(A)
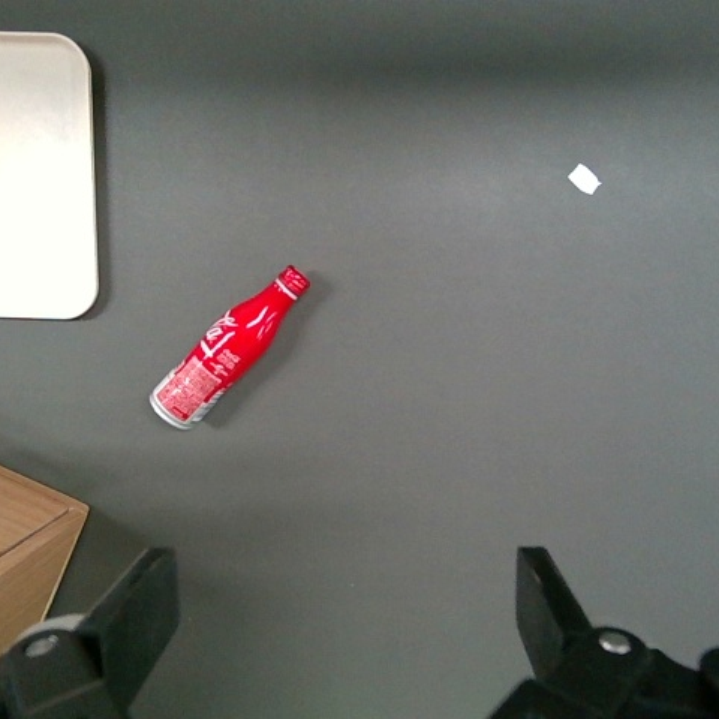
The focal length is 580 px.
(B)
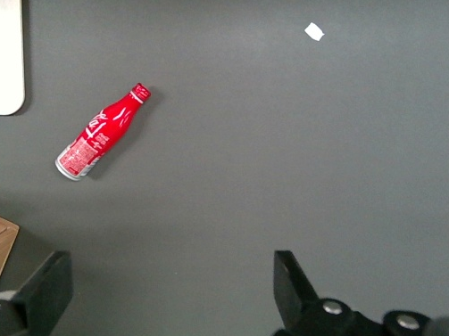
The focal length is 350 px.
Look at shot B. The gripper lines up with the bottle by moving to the left.
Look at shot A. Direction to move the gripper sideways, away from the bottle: right.
